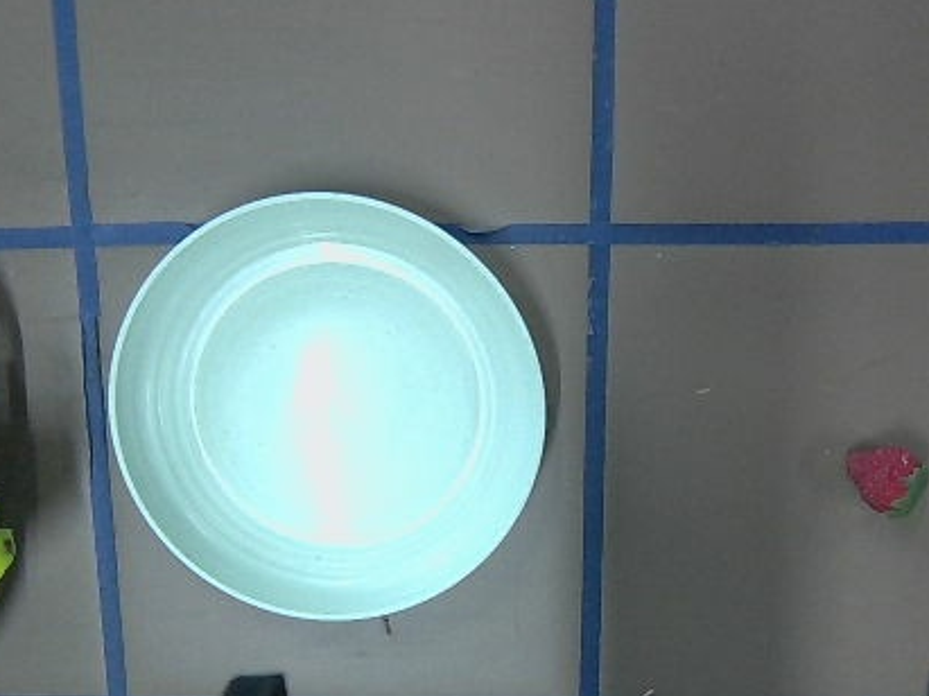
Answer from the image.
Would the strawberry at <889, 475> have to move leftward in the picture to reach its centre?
yes
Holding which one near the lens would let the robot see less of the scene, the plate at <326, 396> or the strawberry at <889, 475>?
the plate
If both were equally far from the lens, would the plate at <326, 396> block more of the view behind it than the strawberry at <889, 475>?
yes
